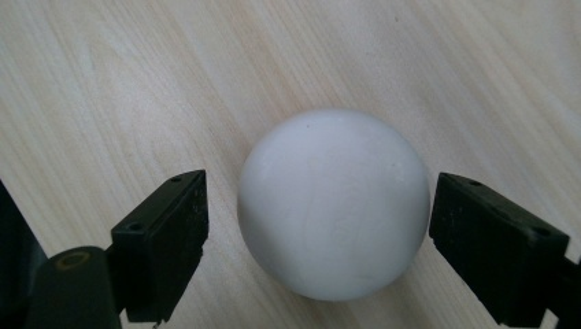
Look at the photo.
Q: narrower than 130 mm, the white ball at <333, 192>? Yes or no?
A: yes
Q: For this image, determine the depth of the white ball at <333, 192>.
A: 3.7 in
